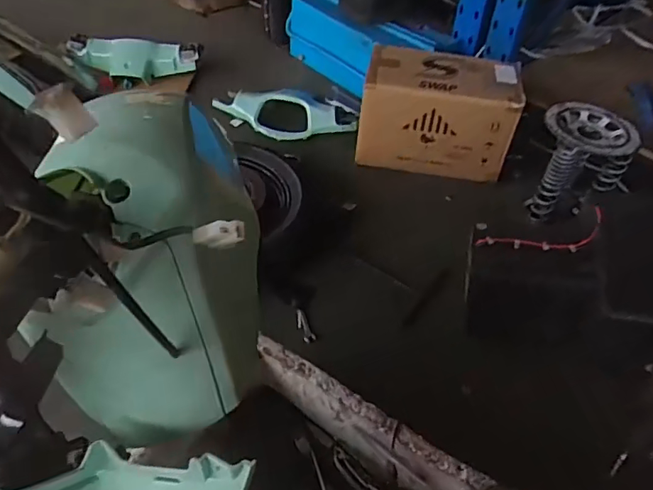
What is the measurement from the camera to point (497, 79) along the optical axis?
1.225 metres

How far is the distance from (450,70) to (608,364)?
729 mm

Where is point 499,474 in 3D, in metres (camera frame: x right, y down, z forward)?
(0.310, 0.411, 0.957)

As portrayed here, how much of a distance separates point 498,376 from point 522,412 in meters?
0.076

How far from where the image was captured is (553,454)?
96.6 cm

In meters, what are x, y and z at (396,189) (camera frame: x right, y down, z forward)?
(0.174, -0.139, 1.328)

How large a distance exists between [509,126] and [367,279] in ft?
1.587

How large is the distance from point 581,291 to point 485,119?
466 millimetres

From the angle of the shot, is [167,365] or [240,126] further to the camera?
[240,126]

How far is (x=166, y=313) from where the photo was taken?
1.451 feet

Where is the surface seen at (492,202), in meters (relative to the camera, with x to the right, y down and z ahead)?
(0.411, -0.105, 1.322)

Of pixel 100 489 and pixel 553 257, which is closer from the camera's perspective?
pixel 100 489

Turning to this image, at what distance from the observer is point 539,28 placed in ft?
4.661

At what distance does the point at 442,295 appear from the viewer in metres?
1.136

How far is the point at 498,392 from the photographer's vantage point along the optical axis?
1040mm

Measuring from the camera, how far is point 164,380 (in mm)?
467

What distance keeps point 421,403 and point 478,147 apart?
59.9 centimetres

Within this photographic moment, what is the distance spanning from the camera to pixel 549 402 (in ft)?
3.175

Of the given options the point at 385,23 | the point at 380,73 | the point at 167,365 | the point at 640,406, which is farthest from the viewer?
the point at 385,23

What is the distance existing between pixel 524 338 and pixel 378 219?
1.550ft

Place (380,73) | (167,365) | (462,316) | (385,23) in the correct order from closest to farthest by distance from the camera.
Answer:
(167,365) → (462,316) → (380,73) → (385,23)

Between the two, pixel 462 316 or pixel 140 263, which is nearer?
pixel 140 263

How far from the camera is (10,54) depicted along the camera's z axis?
1.382m
